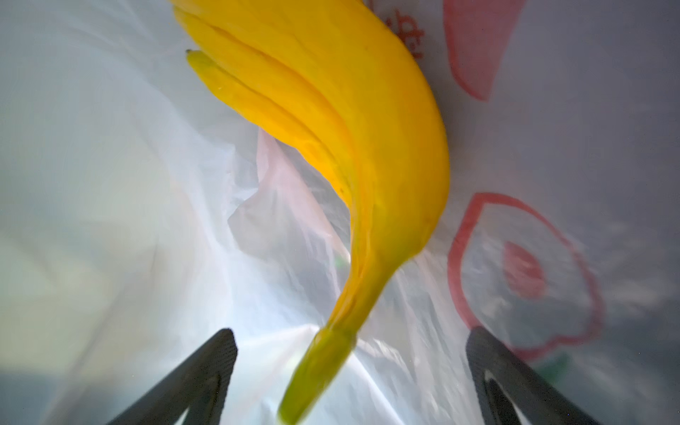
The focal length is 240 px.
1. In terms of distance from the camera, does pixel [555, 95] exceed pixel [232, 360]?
Nope
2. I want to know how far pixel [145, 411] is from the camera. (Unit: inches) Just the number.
2.4
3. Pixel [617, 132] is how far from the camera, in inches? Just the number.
2.5
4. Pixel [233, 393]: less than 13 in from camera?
Yep
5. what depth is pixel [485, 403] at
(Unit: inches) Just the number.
3.4
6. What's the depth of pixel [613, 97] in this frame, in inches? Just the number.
2.4
